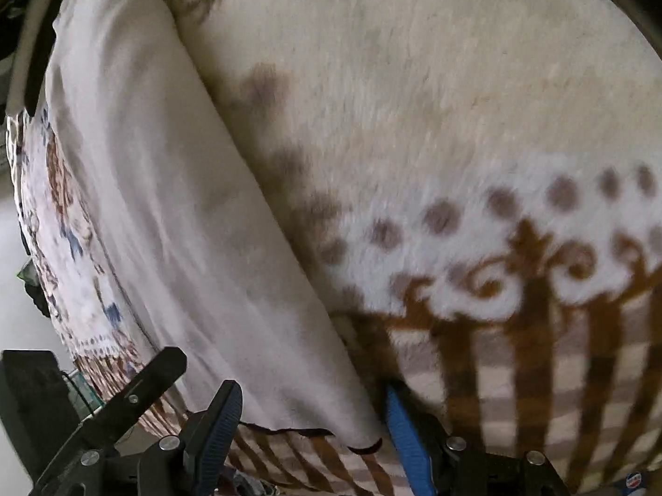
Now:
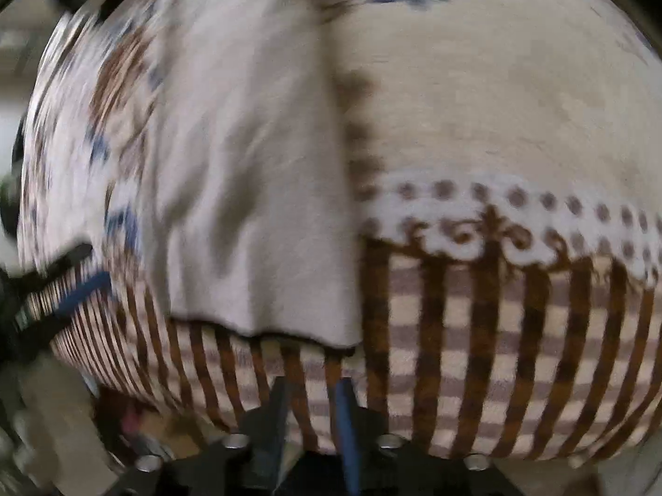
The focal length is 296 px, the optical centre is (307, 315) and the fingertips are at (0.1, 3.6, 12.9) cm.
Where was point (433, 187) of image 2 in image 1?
[424, 217]
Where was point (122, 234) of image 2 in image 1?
[124, 327]
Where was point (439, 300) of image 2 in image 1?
[467, 371]
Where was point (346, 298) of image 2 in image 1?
[346, 402]
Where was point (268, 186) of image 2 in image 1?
[200, 293]
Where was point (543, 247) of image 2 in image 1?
[612, 266]
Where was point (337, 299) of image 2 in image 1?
[338, 404]
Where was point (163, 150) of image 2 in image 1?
[109, 251]
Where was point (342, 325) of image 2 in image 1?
[355, 428]
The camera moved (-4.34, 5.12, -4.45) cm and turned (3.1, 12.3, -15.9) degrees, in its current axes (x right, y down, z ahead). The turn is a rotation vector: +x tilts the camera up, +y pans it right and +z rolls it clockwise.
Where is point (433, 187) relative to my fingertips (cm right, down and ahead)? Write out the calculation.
Same point in image 1: (424, 217)
Lens distortion: too large to triangulate
Estimated depth ≈ 13.7 cm
Right of the camera ≈ 6.7 cm
Down from the camera ≈ -6.9 cm
Offset = (right, down, depth) - fingertips = (6.7, -6.9, 13.7) - (0.1, 3.6, 12.9) = (6.6, -10.5, 0.8) cm
Between the fingers? no
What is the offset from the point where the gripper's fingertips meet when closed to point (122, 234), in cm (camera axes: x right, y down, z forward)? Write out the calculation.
Same point in image 1: (124, 327)
Lens distortion: large, but it mostly cancels out here
Corrected for the turn = (124, 327) rotated by (-3.1, -12.3, 15.9) degrees = (24, 277)
Shift in x = 24 - 122 = -98 px
Pixels from centre = 24 - 307 = -283 px
Depth = (focal length × move right - pixels from centre × move ahead) / shift = (296 × (-4.34) - (-283) × (-4.45)) / (-98) = (-1284.64 - 1259.35) / (-98) = -2543.99 / (-98) = 26.0 cm
Right of the camera ≈ -19.6 cm
Down from the camera ≈ -8.6 cm
Offset = (right, down, depth) - fingertips = (-19.6, -8.6, 26.0) - (0.1, 3.6, 12.9) = (-19.7, -12.2, 13.1) cm
Between the fingers? no
